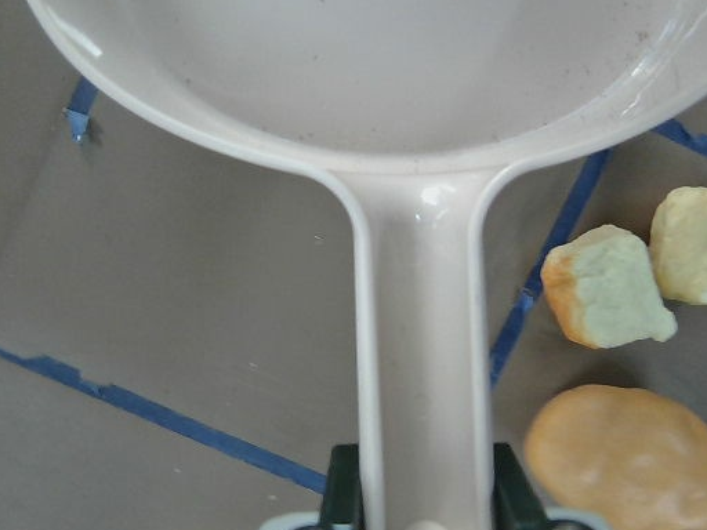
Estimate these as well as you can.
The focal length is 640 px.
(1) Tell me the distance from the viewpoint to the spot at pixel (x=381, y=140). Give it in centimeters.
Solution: 21
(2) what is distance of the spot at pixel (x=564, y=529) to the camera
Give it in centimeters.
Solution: 11
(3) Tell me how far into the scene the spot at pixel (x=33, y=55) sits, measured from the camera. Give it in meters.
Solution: 0.33
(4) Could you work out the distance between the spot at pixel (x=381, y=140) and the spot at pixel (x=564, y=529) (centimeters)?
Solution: 13
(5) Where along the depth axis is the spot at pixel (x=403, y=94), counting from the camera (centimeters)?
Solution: 21
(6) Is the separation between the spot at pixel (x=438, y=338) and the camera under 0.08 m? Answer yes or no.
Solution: no
